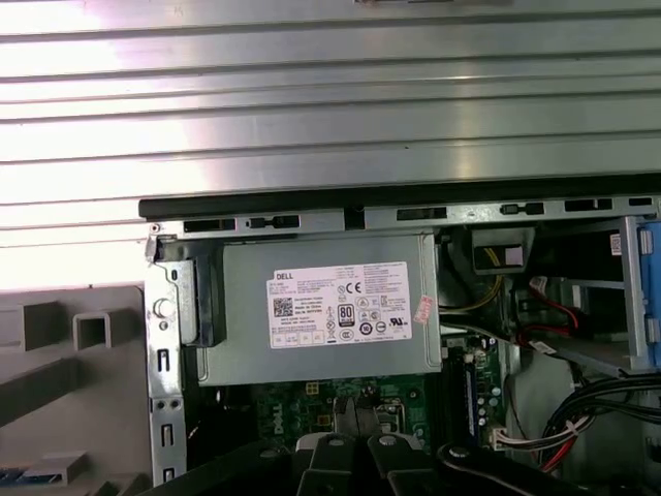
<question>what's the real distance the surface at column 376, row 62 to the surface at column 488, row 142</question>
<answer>0.131 m</answer>
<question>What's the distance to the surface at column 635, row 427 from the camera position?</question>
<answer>0.381 m</answer>
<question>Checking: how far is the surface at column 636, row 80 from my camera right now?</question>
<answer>0.395 m</answer>
